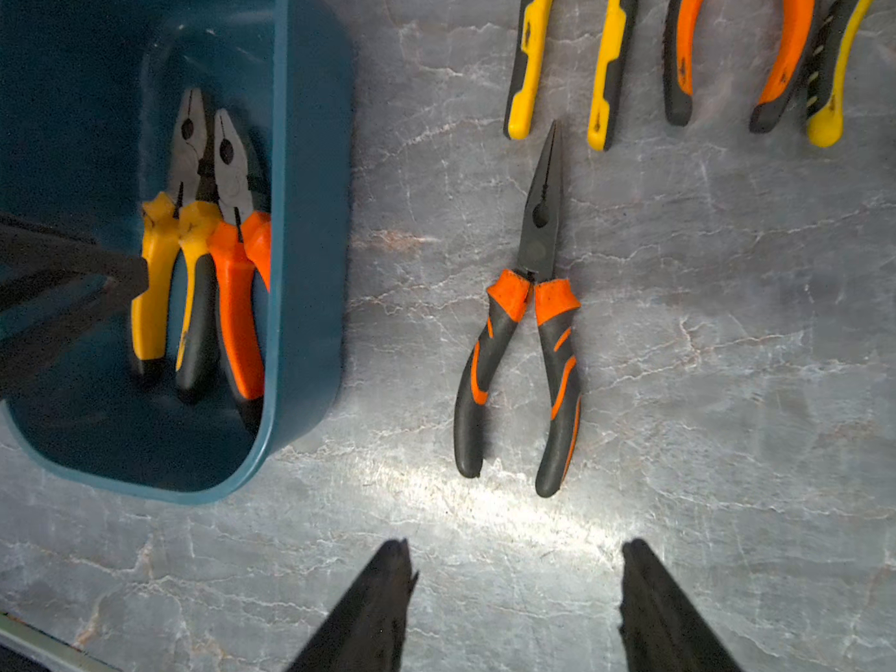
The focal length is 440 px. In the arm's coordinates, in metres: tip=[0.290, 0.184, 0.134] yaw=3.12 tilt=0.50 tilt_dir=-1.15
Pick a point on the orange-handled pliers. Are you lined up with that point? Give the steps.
Orange-handled pliers: pixel (240, 243)
Where the gripper would land: (564, 437)
Offset right in the image ≈ -0.177 m
Offset up in the image ≈ 0.087 m
Image right, in the arm's axes = (cos(yaw), sin(yaw)) = (cos(3.12), sin(3.12)) = (-1.000, 0.022)
Image up, in the arm's axes = (-sin(yaw), cos(yaw)) = (-0.022, -1.000)
Move = offset right × image right + offset up × image up = -0.177 × (-1.000, 0.022) + 0.087 × (-0.022, -1.000) = (0.175, -0.091) m
New position = tip + move = (0.290, 0.184) + (0.175, -0.091) = (0.465, 0.093) m
Length of the move = √(0.175² + (-0.091)²) = 0.197 m
Lined up (within 0.02 m)? 0.197 ≥ 0.02, so no
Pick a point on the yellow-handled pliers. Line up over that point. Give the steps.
Yellow-handled pliers: pixel (534, 51)
Where the gripper would land: (564, 437)
Offset right in the image ≈ -0.015 m
Offset up in the image ≈ 0.164 m
Image right, in the arm's axes = (cos(yaw), sin(yaw)) = (cos(3.12), sin(3.12)) = (-1.000, 0.022)
Image up, in the arm's axes = (-sin(yaw), cos(yaw)) = (-0.022, -1.000)
Move = offset right × image right + offset up × image up = -0.015 × (-1.000, 0.022) + 0.164 × (-0.022, -1.000) = (0.011, -0.164) m
New position = tip + move = (0.290, 0.184) + (0.011, -0.164) = (0.301, 0.020) m
Length of the move = √(0.011² + (-0.164)²) = 0.164 m
Already lined up (within 0.02 m)? 0.164 ≥ 0.02, so no
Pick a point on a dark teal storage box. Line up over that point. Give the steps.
Dark teal storage box: pixel (123, 21)
Where the gripper would land: (564, 437)
Offset right in the image ≈ -0.243 m
Offset up in the image ≈ 0.201 m
Image right, in the arm's axes = (cos(yaw), sin(yaw)) = (cos(3.12), sin(3.12)) = (-1.000, 0.022)
Image up, in the arm's axes = (-sin(yaw), cos(yaw)) = (-0.022, -1.000)
Move = offset right × image right + offset up × image up = -0.243 × (-1.000, 0.022) + 0.201 × (-0.022, -1.000) = (0.239, -0.206) m
New position = tip + move = (0.290, 0.184) + (0.239, -0.206) = (0.529, -0.022) m
Length of the move = √(0.239² + (-0.206)²) = 0.316 m
Already lined up (within 0.02 m)? 0.316 ≥ 0.02, so no
